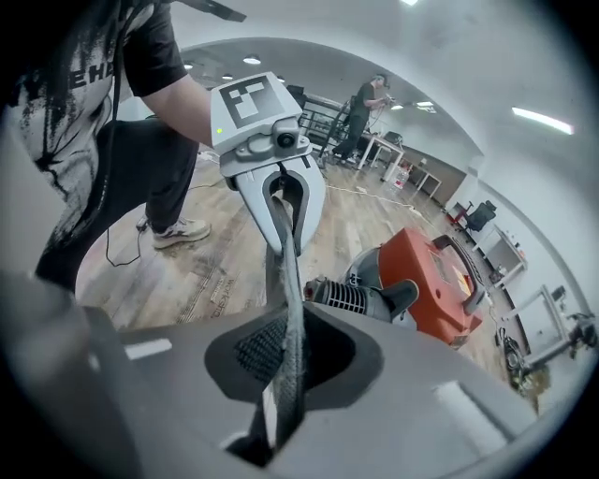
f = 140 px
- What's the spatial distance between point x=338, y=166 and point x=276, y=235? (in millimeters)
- My estimate is 2495 millimeters.
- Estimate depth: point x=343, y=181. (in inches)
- About 66.9 inches from the camera.
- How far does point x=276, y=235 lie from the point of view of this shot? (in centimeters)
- 14.4 centimeters or so.
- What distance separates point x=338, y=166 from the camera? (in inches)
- Approximately 88.2 inches.
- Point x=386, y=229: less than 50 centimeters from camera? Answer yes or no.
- no
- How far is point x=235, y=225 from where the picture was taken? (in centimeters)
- Its depth is about 72.0 centimeters.
